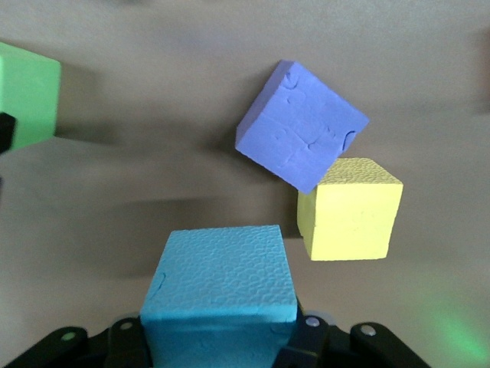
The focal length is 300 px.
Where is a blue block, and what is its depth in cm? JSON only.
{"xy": [298, 126], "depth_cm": 17.9}
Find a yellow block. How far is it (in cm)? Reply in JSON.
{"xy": [346, 216], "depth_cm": 20.6}
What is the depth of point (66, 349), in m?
0.10
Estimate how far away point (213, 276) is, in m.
0.12
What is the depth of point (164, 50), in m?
0.21
